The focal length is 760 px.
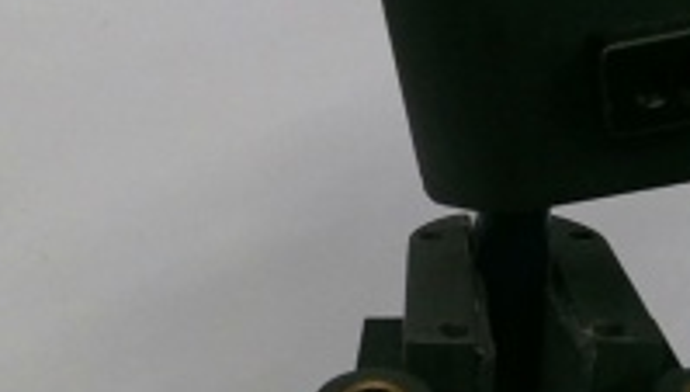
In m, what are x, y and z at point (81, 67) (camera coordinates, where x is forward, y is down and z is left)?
(0.291, -0.047, 0.096)

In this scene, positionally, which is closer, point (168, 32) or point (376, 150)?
point (376, 150)

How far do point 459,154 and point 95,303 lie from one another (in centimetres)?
17.3

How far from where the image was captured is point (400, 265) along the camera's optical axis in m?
0.22

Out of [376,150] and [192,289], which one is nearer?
[192,289]

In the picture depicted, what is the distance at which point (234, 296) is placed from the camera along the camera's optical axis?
0.703 feet

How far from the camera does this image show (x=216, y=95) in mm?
277

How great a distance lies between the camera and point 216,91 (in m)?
0.28

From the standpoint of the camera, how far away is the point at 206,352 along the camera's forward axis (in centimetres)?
20.2

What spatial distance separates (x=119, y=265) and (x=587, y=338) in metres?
0.17

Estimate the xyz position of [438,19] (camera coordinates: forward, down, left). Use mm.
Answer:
(60, -14, -8)

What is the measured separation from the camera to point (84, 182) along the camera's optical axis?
0.814 ft

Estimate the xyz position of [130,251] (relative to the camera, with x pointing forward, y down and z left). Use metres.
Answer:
(0.227, 0.017, 0.062)

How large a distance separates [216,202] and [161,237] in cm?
2.0

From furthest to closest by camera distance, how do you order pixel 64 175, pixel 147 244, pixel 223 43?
pixel 223 43 > pixel 64 175 > pixel 147 244

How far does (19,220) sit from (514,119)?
21.1cm

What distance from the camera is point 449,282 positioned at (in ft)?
0.29

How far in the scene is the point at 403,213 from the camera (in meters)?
0.23

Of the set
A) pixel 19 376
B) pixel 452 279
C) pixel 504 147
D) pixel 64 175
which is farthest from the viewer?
pixel 64 175

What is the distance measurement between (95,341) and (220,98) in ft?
0.34

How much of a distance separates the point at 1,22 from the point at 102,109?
0.07 metres

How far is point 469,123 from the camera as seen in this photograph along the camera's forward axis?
0.06m

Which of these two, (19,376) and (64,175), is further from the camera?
(64,175)
